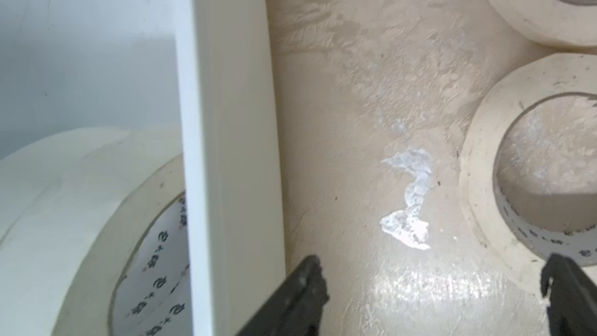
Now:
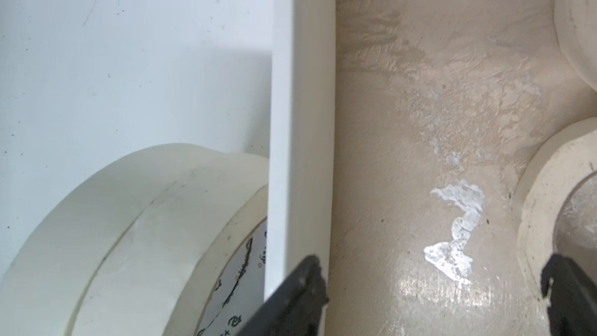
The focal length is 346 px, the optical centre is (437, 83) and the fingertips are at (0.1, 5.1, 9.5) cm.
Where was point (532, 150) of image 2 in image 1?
[473, 105]
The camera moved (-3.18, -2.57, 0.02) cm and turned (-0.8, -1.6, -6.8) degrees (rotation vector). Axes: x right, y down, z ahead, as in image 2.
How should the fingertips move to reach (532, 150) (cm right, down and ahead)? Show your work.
In image 1: (473, 105)
Lens distortion: small
Without the rotation = (473, 105) rotated by (0.8, 1.6, 6.8) degrees = (480, 105)
Disparity in x = 480 − 532 = -52 px
Pixels from centre = 480 − 437 = 43 px
Depth = (focal length × move right − pixels from centre × move ahead) ÷ disparity = (346 × (-3.18) − 43 × 0.02) ÷ (-52) = (-1100.28 − 0.86) ÷ (-52) = -1101.14 ÷ (-52) = 21.2 cm
Right of the camera ≈ 5.8 cm
Down from the camera ≈ 3.8 cm
Offset = (right, down, depth) − fingertips = (5.8, 3.8, 21.2) − (0.1, 5.1, 9.5) = (5.7, -1.3, 11.7) cm
Between the fingers? no
